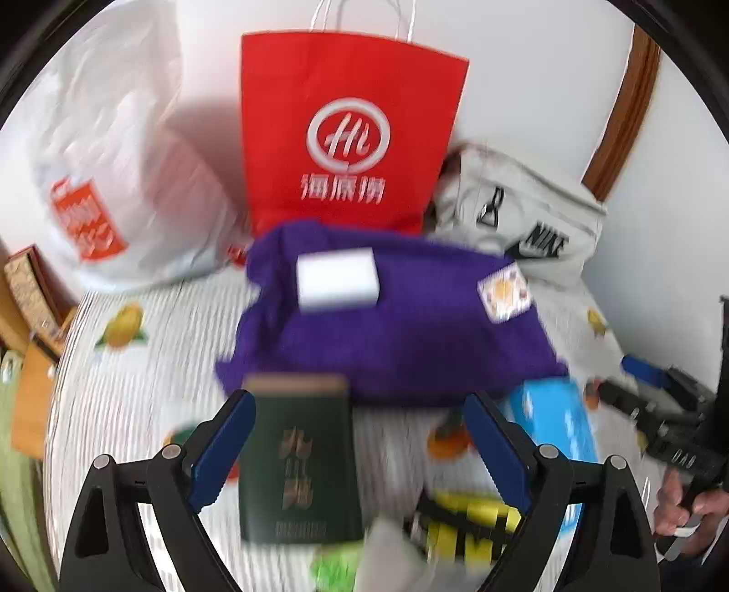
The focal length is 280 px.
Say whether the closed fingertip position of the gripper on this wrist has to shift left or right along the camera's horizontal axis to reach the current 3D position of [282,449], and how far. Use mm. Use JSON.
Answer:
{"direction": "left", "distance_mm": 49}

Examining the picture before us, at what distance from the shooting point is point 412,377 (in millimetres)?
268

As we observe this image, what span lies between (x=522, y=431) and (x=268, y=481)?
0.478ft

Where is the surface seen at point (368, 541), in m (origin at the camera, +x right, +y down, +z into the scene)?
(0.006, 0.153, 0.145)

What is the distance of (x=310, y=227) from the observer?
324 mm

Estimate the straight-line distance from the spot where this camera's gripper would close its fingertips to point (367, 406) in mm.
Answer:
122

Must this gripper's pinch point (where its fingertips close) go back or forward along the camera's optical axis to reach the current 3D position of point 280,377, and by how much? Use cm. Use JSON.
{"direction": "forward", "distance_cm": 5.9}

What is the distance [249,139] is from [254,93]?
5.3 centimetres

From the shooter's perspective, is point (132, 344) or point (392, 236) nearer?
point (132, 344)

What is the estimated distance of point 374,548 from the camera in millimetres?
140

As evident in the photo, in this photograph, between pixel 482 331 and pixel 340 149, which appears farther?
pixel 482 331

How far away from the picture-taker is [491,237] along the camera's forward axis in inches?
14.13

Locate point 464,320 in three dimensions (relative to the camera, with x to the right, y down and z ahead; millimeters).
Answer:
(128, 5, 325)

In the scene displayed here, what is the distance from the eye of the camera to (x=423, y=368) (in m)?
0.28

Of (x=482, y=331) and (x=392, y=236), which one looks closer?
(x=482, y=331)

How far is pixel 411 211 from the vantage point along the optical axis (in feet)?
1.09

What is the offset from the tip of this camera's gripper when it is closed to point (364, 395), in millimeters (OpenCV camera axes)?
(4, 30, 94)

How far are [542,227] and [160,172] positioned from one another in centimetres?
47.9

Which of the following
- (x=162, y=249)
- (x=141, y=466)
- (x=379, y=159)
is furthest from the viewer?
(x=379, y=159)

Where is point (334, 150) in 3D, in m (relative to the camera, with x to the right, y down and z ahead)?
(-0.026, -0.176, 0.257)

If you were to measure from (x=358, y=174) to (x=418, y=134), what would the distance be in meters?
0.08

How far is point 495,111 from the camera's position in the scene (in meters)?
0.34

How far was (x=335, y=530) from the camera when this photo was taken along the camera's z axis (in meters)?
0.13

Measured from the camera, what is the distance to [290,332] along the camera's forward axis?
27.6 cm

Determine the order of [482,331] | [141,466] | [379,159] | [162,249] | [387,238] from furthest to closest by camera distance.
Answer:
[387,238] > [482,331] > [379,159] > [162,249] > [141,466]

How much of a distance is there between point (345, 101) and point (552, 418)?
1.182ft

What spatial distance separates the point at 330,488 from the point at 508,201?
39.7cm
